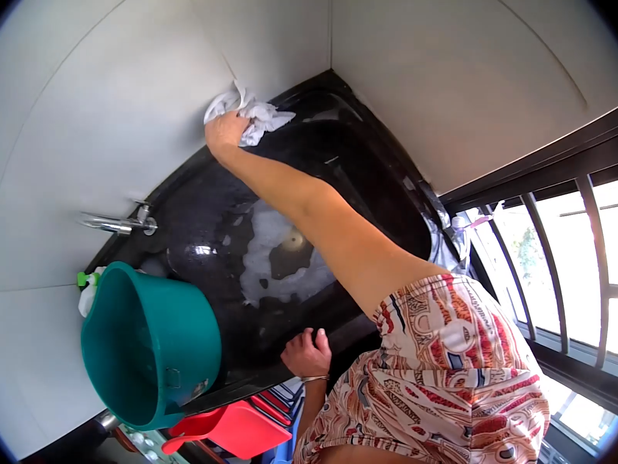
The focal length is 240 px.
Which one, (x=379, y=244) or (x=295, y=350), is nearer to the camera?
(x=379, y=244)

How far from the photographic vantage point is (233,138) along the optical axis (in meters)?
0.389

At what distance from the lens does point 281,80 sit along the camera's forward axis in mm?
420

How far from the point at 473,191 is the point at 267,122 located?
46.0cm

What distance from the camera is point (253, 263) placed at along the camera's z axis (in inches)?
25.83

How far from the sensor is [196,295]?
1.642 ft

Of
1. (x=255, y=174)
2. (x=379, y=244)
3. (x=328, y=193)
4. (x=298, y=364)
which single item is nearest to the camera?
(x=379, y=244)

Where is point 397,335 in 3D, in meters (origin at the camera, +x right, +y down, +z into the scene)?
(0.065, 0.075, 0.152)

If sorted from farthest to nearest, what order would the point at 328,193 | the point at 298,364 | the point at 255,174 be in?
the point at 298,364 > the point at 255,174 > the point at 328,193

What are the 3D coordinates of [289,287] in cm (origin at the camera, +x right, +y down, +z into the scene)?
(-5.4, 15.3, 65.1)

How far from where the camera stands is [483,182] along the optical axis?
15.26 inches

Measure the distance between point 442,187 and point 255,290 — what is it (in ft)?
1.798

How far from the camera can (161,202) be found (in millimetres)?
494

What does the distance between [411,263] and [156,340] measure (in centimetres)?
37.7

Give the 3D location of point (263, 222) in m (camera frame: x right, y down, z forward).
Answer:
(-0.128, -0.027, 0.658)

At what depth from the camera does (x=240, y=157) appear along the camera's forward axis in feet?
1.138

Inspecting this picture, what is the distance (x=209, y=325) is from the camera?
474mm

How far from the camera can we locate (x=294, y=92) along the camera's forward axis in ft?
1.589

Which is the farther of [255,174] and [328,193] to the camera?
[255,174]

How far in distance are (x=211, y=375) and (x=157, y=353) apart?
0.203m

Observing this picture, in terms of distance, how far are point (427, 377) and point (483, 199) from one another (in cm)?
45.5

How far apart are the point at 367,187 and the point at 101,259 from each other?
0.753 metres
